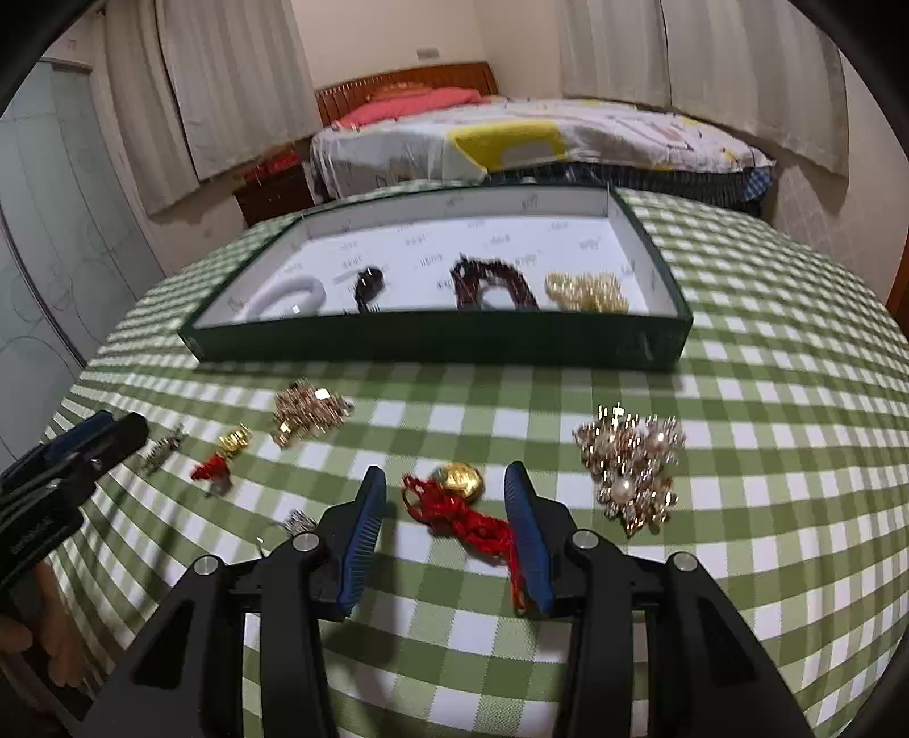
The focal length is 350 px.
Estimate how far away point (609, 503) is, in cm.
11.1
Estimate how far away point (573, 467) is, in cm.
12.7
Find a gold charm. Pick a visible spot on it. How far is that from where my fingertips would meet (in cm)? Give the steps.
Where the fingertips would meet: at (445, 485), depth ≈ 12.9 cm
Gold charm: at (459, 477), depth ≈ 12.8 cm
Forward = object depth - fingertip depth = 12.8 - 12.9 = -0.1 cm
Right of the fingertips ≈ 0.5 cm
Down from the fingertips ≈ -0.4 cm
Straight-line distance = sqrt(forward^2 + right^2 + down^2) = sqrt((-0.1)^2 + 0.5^2 + (-0.4)^2) = 0.6 cm
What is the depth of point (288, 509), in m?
0.136
